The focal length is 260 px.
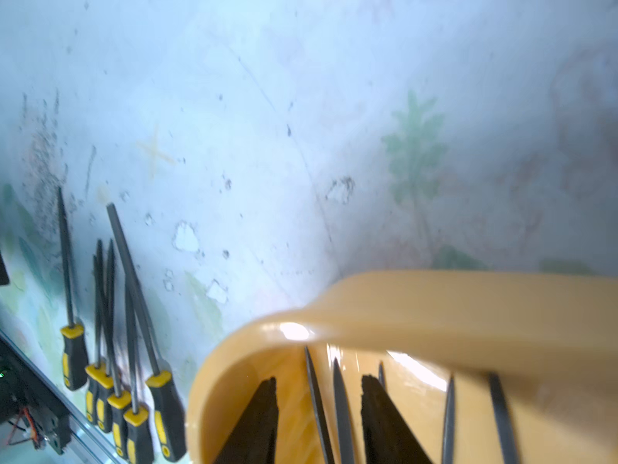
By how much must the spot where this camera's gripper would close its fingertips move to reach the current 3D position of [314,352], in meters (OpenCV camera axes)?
(0.001, 0.002, 0.032)

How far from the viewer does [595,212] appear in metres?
0.078

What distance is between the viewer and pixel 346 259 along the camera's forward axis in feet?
0.377

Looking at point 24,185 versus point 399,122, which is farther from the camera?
point 24,185

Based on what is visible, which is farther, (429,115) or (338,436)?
(338,436)

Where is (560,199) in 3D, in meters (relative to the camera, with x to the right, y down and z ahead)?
(0.079, -0.009, 0.081)

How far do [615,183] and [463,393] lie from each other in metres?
0.082

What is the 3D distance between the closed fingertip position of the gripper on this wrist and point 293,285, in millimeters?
47

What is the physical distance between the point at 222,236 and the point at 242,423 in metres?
0.092

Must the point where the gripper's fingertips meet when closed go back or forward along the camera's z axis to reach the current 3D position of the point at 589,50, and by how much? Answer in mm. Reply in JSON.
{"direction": "back", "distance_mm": 20}

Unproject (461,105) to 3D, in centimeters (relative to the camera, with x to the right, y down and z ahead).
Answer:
(5.1, -3.9, 8.8)

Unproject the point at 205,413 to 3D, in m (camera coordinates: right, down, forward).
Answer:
(-0.033, 0.054, 0.082)

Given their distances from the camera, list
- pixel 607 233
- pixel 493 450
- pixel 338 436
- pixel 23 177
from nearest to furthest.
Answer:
pixel 607 233
pixel 493 450
pixel 338 436
pixel 23 177

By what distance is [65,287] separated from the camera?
22.6 centimetres

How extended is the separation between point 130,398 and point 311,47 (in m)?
0.276

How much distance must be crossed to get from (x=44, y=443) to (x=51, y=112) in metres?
0.396

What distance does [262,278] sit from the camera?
13.8 cm

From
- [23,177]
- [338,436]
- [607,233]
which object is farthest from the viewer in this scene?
[23,177]

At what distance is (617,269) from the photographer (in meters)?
0.078

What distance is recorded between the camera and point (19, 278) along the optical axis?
27.8cm

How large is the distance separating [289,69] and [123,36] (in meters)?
0.107

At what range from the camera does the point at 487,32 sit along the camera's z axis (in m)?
0.082

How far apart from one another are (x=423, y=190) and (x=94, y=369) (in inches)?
11.54

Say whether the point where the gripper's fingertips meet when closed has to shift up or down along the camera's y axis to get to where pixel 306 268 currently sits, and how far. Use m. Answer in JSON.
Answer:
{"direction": "up", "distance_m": 0.037}

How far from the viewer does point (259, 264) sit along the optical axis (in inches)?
5.38

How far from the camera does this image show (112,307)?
0.678 ft

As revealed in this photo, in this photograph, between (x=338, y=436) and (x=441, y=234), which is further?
(x=338, y=436)
